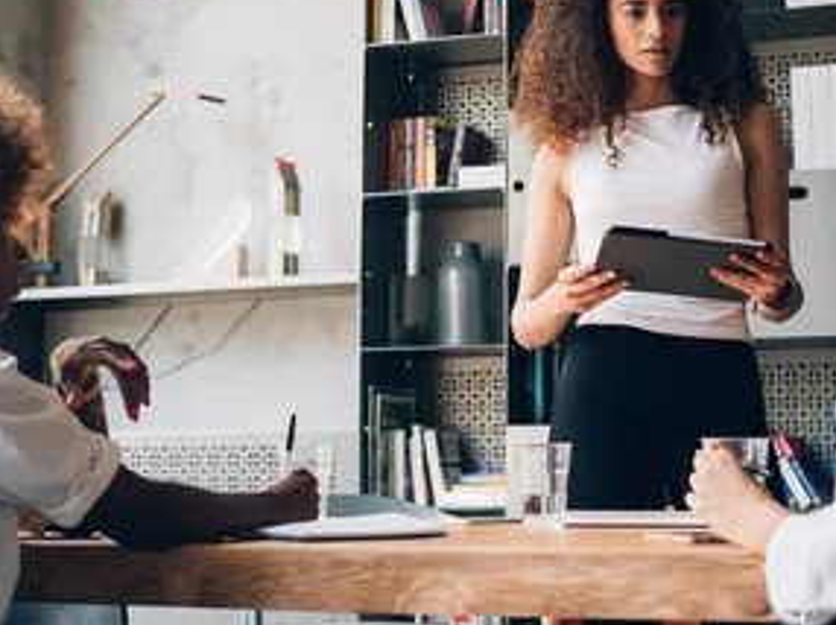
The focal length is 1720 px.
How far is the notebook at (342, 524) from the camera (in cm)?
178.3
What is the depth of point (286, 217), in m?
4.94
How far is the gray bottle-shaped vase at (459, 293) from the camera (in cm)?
464.5
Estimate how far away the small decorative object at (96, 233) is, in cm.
519.5
